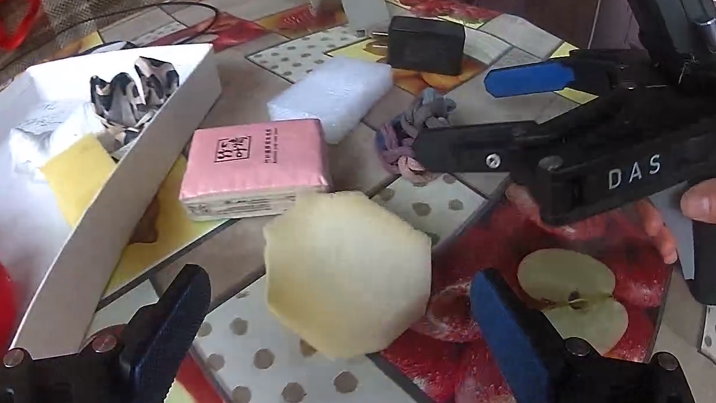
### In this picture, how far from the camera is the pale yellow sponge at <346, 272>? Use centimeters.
approximately 12.8 centimeters

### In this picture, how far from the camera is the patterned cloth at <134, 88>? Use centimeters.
approximately 18.7 centimeters

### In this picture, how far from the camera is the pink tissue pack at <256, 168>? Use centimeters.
approximately 16.3 centimeters

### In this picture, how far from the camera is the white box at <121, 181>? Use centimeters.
approximately 15.2 centimeters

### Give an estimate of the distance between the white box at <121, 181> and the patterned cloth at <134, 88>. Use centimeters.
approximately 6.9 centimeters

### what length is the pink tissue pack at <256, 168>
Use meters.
approximately 0.070 meters

